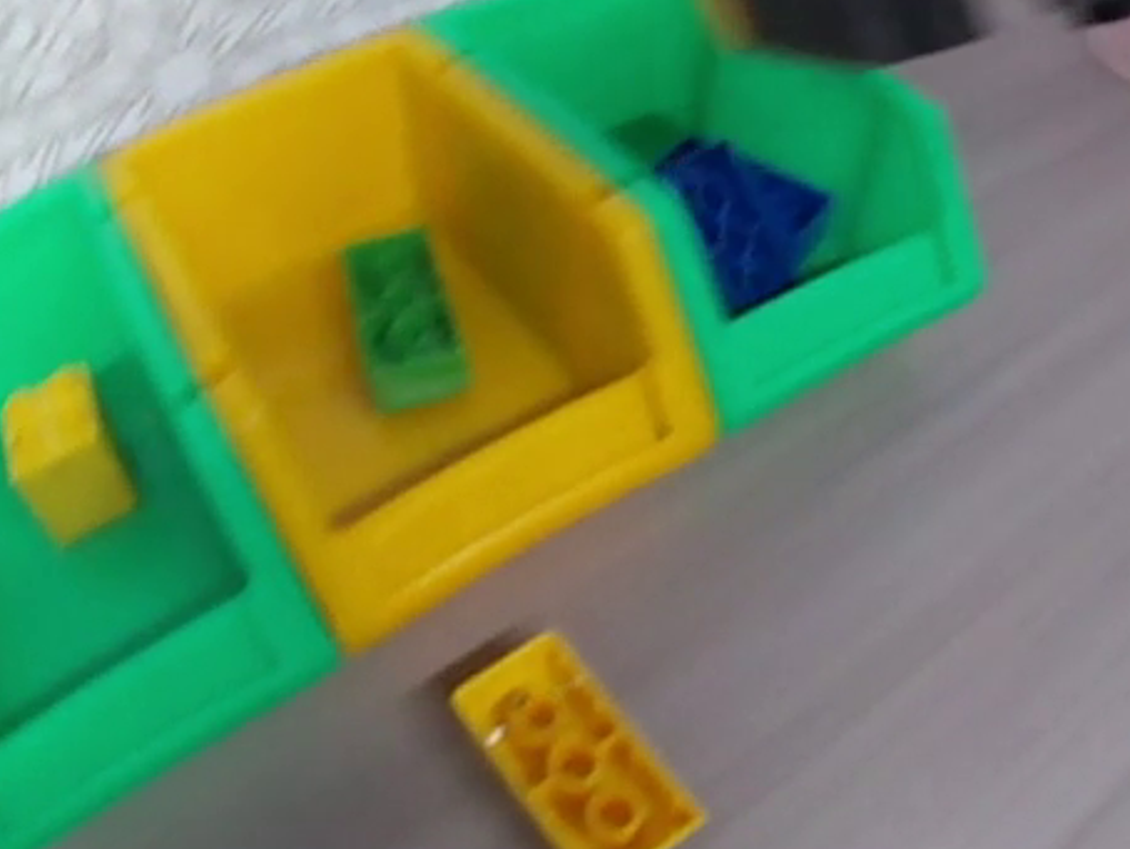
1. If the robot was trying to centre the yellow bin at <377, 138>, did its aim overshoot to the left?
No
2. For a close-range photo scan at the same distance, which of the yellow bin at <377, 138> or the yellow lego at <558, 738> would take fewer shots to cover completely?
The yellow lego
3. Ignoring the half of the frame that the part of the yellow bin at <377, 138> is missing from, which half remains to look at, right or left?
Left
